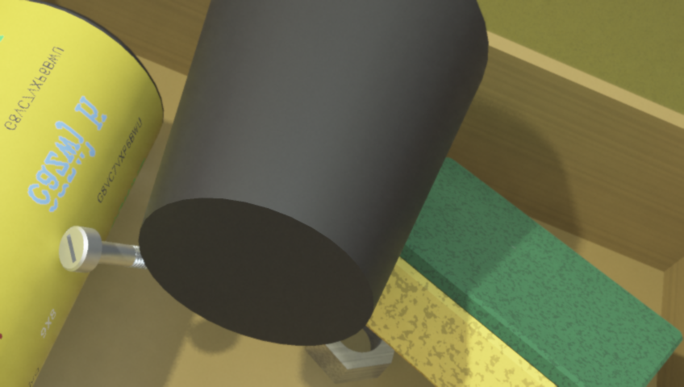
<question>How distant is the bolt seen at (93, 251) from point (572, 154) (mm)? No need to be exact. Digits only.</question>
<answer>171</answer>
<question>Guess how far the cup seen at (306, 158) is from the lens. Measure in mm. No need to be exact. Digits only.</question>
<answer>197</answer>
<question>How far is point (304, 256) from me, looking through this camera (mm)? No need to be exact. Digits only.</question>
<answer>200</answer>
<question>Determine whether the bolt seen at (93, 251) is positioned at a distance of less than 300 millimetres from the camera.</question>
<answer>yes</answer>
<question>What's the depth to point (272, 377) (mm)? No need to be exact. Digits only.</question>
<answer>291</answer>
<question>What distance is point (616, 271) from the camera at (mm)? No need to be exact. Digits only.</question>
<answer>354</answer>
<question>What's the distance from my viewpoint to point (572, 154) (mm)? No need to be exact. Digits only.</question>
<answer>322</answer>
